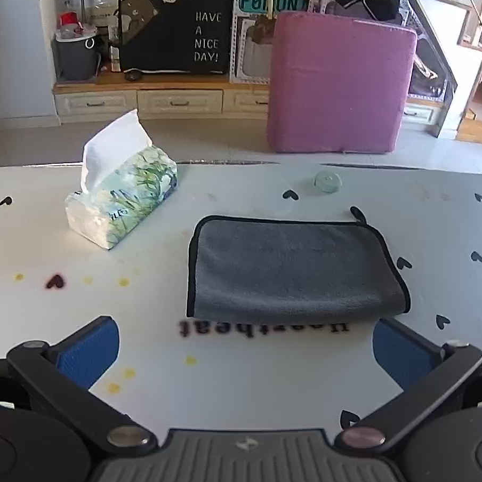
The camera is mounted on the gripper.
Left/right direction to push the gray towel at pixel (254, 271) to the tissue pack: left.
Along the image's vertical axis, the tissue pack is displaced from the gray towel at pixel (254, 271) in this direction: up.
